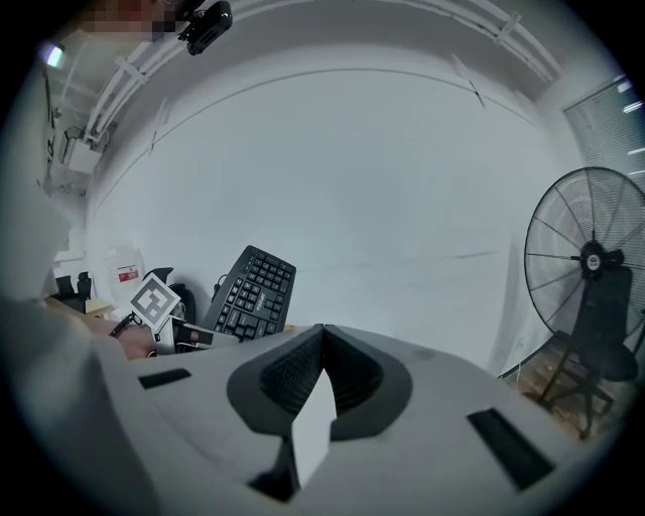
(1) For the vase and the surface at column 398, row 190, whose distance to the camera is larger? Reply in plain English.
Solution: I can't see the vase here.
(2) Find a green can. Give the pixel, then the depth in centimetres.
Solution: I don't see the green can anywhere in the frame.
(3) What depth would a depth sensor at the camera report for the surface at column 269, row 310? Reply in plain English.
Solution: Close to 29.5 centimetres.
